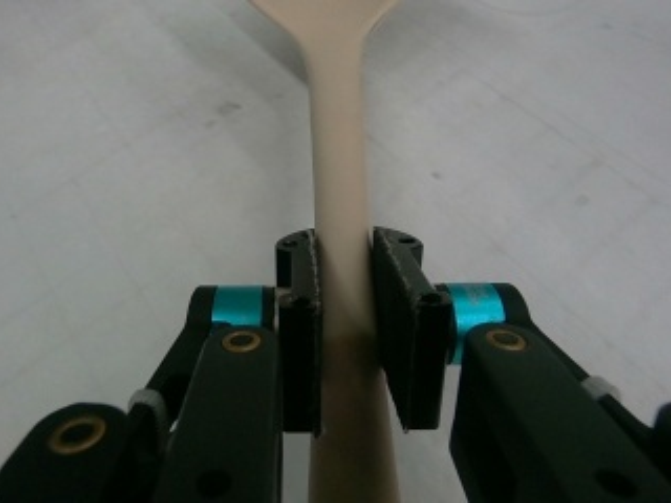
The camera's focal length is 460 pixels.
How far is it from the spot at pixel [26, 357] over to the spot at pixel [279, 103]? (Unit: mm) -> around 124 mm
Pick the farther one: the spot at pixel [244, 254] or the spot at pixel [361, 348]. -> the spot at pixel [244, 254]
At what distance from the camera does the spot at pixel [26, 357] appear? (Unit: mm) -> around 132 mm
